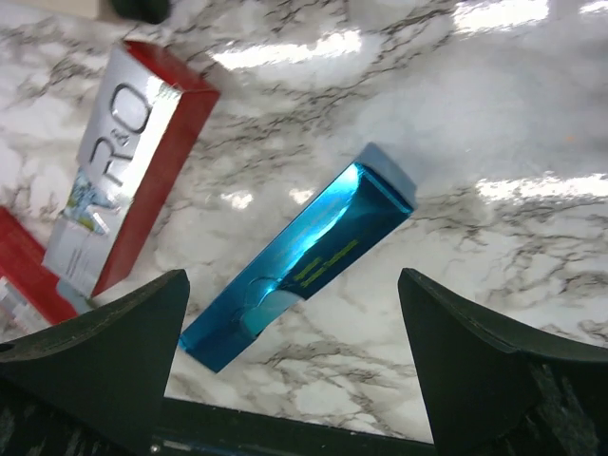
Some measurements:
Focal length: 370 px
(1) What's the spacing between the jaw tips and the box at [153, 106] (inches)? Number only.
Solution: 5.1
